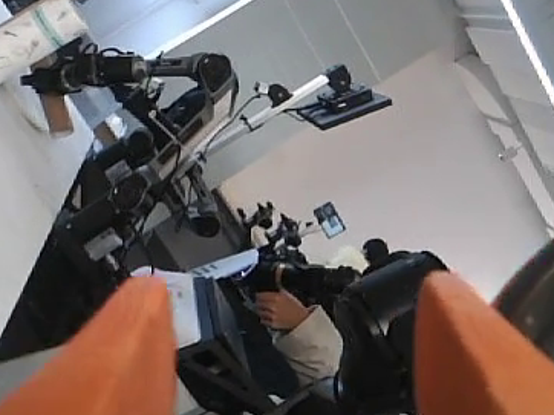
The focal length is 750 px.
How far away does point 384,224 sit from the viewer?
6.031m

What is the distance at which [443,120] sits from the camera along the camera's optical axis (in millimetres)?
5951

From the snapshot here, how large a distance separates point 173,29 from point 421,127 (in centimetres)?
210.1

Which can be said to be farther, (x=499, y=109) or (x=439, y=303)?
(x=499, y=109)

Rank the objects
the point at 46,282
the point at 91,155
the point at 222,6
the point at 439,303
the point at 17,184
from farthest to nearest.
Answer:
the point at 222,6
the point at 91,155
the point at 46,282
the point at 17,184
the point at 439,303

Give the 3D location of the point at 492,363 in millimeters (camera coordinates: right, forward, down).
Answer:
(25, 90, 18)

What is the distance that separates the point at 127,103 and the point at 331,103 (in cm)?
57.6

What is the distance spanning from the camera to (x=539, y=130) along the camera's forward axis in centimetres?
568.4

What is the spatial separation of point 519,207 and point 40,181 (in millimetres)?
5246

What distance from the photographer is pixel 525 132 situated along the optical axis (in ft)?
19.383

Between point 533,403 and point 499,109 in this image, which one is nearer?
point 533,403

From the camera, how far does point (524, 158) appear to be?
5985 millimetres

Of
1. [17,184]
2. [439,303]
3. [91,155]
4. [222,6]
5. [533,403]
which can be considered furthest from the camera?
[222,6]

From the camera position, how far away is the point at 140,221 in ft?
4.635

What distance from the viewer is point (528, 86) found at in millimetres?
5439

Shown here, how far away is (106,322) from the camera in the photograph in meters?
0.101

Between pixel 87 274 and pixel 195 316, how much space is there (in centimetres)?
34.6

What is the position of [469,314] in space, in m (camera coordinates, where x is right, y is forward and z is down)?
(0.025, 0.102, 0.014)

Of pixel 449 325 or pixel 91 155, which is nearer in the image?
pixel 449 325

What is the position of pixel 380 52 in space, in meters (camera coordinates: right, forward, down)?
(0.808, 5.786, -1.205)

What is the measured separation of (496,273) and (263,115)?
4808 millimetres

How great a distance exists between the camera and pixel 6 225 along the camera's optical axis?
3.844ft

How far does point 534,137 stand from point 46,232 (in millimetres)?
5152
